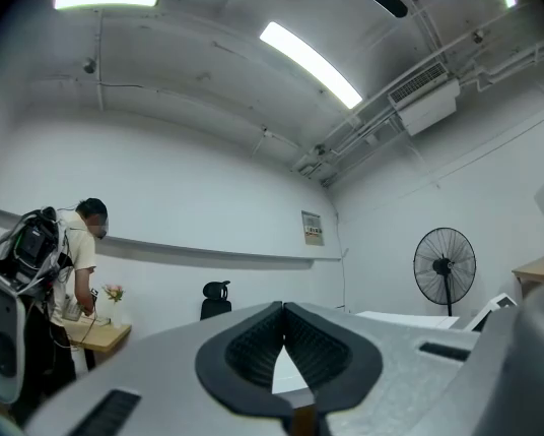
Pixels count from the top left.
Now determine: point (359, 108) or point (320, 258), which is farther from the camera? Point (320, 258).
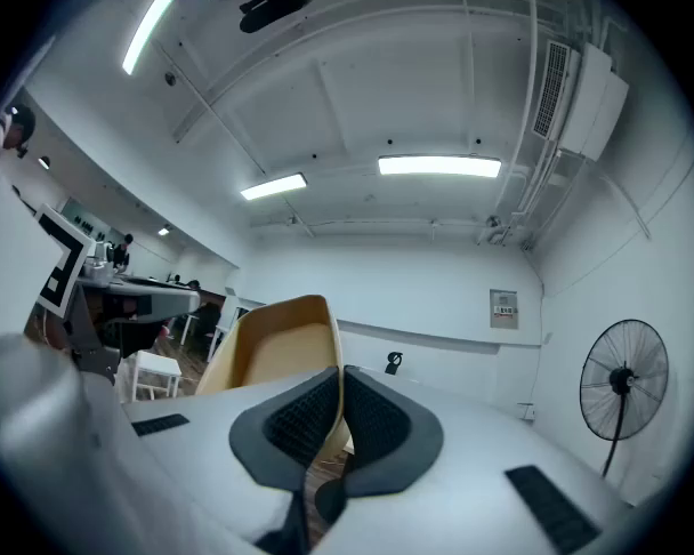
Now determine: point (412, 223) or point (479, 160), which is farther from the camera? Point (412, 223).
